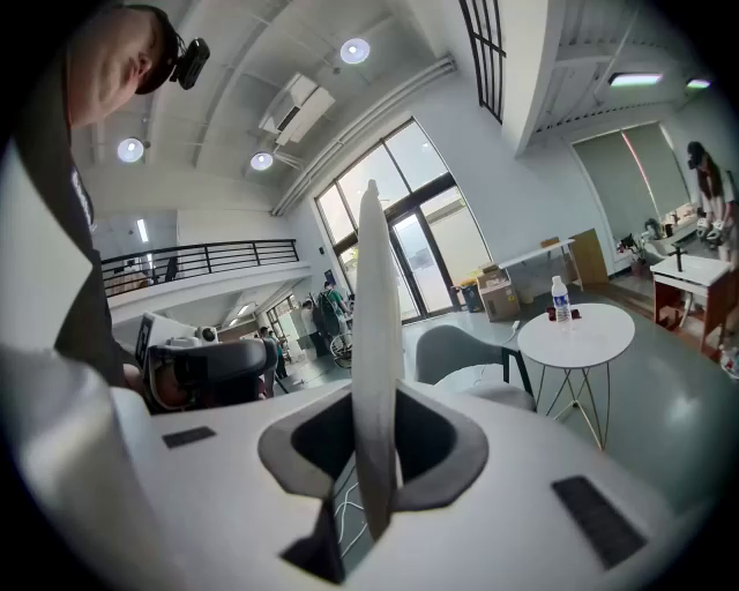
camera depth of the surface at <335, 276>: 421 centimeters
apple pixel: Not in view
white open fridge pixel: Not in this picture
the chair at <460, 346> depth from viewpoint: 81 centimeters
